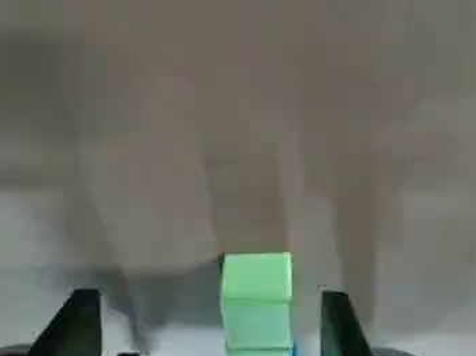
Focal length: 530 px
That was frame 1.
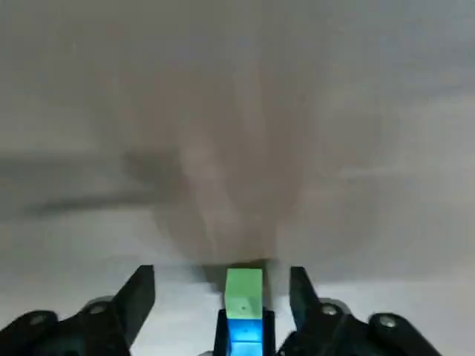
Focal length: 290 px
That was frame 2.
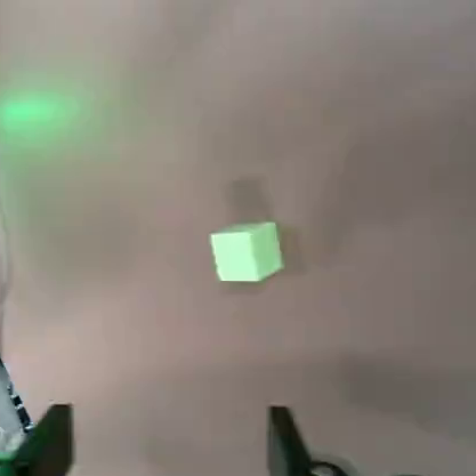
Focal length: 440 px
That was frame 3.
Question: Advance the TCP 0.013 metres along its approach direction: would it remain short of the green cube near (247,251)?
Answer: Yes.

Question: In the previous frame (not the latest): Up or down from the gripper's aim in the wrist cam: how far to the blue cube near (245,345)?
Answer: 0.037 metres down.

